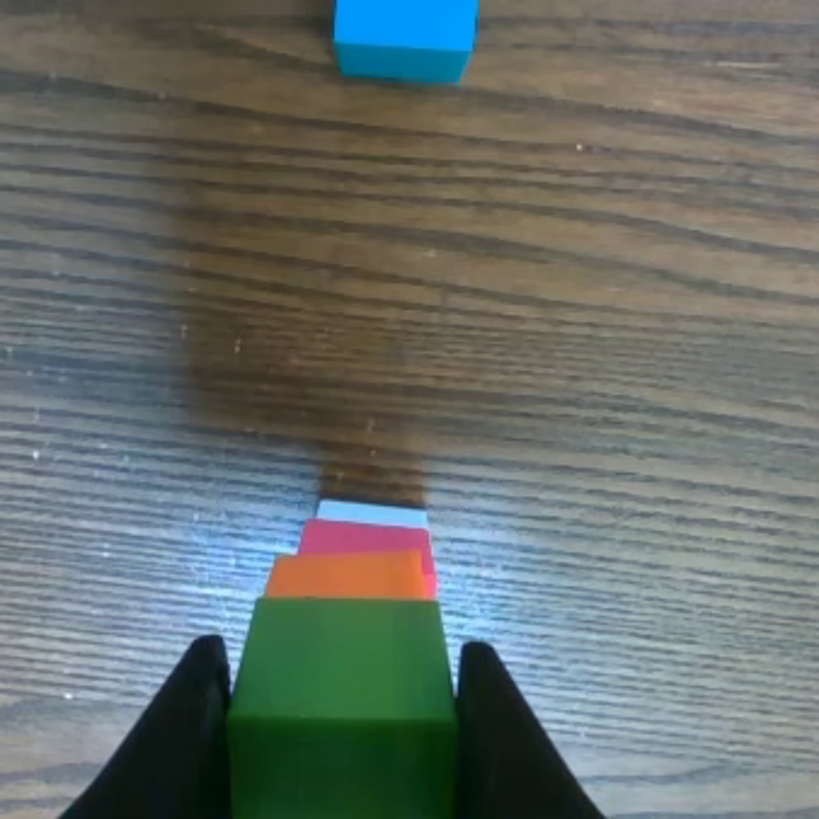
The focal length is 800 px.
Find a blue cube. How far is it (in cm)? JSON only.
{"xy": [405, 37], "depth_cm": 14.5}
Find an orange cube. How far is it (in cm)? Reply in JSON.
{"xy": [350, 575], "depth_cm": 11.6}
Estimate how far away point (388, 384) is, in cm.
18.5
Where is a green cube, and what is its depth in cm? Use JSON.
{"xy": [340, 730], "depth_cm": 8.0}
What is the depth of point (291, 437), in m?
0.188
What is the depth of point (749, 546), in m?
0.188
